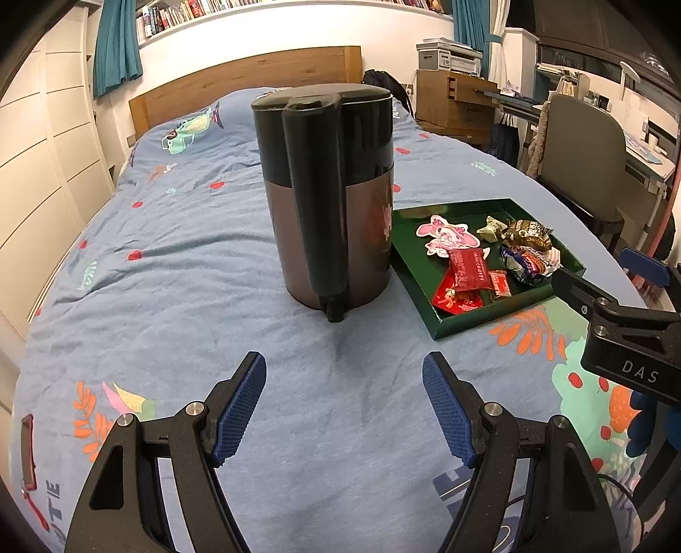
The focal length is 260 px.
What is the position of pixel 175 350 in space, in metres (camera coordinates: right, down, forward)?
(-0.201, 0.077, 0.265)

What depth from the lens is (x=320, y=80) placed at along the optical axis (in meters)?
1.301

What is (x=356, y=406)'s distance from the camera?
22.0 cm

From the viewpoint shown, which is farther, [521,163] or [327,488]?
[521,163]

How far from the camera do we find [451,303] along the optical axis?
293mm

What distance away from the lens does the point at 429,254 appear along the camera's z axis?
0.358 meters

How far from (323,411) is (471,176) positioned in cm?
63.0

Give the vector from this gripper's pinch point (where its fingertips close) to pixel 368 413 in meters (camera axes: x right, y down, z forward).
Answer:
(0.024, 0.078, 0.085)

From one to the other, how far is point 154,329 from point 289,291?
201mm

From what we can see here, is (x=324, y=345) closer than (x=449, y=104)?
Yes

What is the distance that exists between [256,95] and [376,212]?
3.742 ft

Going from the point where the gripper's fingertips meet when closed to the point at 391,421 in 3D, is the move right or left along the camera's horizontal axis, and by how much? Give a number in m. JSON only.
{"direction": "right", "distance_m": 0.044}

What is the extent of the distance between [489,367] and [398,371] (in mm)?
98

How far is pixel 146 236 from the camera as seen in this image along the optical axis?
18.28 inches

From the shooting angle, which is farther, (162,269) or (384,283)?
(162,269)

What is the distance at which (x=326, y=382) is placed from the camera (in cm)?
24.0

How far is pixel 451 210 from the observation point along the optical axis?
1.388ft

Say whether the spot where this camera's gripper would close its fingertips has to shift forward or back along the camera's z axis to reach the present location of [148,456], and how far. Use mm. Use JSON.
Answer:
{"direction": "back", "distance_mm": 73}

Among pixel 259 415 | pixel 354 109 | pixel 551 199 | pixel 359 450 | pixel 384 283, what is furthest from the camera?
pixel 551 199

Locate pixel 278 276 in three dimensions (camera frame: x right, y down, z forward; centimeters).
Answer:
(-8.7, -1.5, 35.0)

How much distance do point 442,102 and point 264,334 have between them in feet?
5.972

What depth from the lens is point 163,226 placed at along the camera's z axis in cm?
47.6

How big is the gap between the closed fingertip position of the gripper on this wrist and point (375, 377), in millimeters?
125

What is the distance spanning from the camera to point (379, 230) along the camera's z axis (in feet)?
0.862

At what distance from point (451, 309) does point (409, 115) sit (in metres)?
1.142

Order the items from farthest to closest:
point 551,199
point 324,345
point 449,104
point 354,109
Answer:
point 449,104 → point 551,199 → point 324,345 → point 354,109

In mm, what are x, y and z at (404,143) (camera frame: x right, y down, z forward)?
(217, -496, 787)
